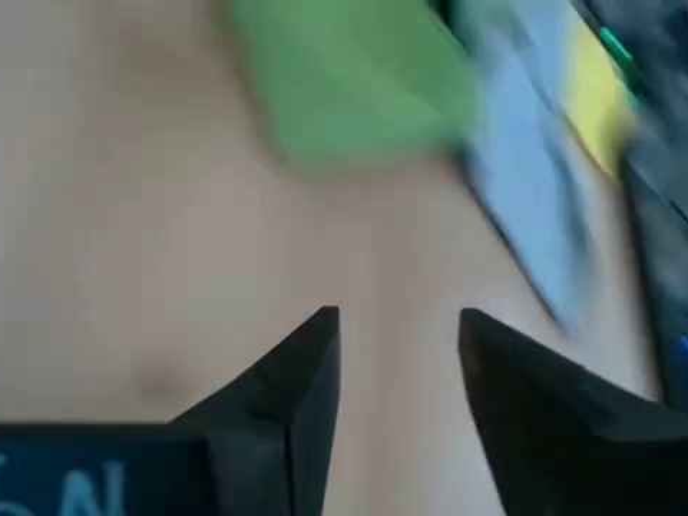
> Along the approach vector, what's the offset from the TCP to the green towel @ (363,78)? I need it in meters. Round it.
0.17
> What planar move lines the claw up with the green towel, no forward motion? I need it in meters. Round it. Count left and up as positive.
[0.01, 0.06]
